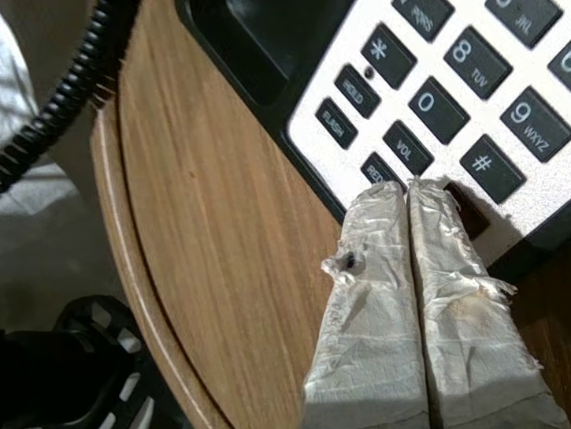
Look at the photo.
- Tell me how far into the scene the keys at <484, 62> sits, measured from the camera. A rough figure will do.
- Roughly 5 in.
